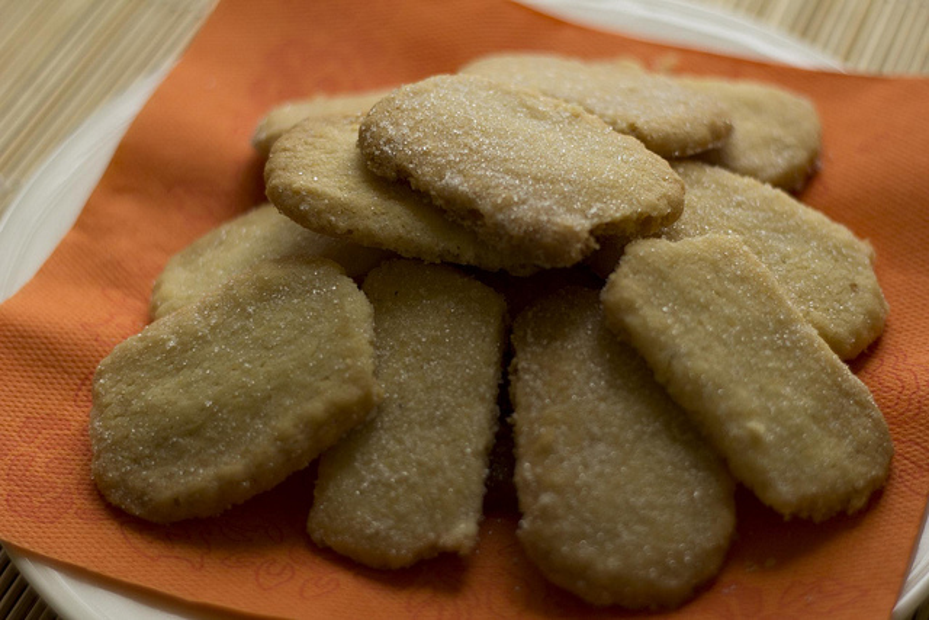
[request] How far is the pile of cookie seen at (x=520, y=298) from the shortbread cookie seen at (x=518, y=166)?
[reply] As the crow flies, the pile of cookie seen at (x=520, y=298) to the shortbread cookie seen at (x=518, y=166) is 1.2 inches.
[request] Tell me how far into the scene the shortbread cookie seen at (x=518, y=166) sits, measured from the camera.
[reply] The range from the camera to the shortbread cookie seen at (x=518, y=166) is 10.6 inches.
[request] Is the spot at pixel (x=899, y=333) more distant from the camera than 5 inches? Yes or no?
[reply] Yes.
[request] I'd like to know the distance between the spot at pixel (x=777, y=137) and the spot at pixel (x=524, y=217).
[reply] The real-world distance between the spot at pixel (x=777, y=137) and the spot at pixel (x=524, y=217) is approximately 3.5 inches.
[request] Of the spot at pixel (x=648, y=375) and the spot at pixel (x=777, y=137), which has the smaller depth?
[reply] Comparing how far the spot at pixel (x=648, y=375) and the spot at pixel (x=777, y=137) are from the camera, the nearer is the spot at pixel (x=648, y=375).
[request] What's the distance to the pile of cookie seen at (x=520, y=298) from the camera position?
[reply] From the look of it, the pile of cookie seen at (x=520, y=298) is 11.2 inches from the camera.
